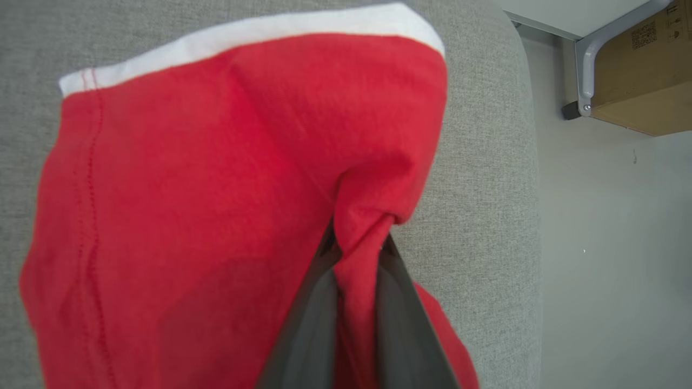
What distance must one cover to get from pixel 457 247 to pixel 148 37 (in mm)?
196

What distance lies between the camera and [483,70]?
0.592 feet

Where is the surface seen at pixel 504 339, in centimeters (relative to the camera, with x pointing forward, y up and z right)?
(17.6, -10.0, 10.8)

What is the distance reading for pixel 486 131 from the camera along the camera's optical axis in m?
0.178

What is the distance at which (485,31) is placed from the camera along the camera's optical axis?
0.606 feet

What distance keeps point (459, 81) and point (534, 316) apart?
0.173 m

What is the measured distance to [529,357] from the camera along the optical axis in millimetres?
186

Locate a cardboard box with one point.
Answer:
(643, 81)

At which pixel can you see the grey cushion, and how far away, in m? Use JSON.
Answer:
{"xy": [486, 216], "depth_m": 0.174}

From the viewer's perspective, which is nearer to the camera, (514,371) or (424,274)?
(424,274)

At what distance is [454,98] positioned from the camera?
169mm

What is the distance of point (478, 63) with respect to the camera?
17.9 centimetres

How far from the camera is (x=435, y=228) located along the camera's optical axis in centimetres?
16.0

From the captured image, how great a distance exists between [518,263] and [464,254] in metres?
0.048

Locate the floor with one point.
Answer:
(605,243)

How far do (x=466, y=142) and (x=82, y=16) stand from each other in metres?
0.207

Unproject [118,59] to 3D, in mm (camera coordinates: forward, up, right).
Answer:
(112, 58, -100)

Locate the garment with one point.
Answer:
(216, 178)

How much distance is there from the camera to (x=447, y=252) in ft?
0.534
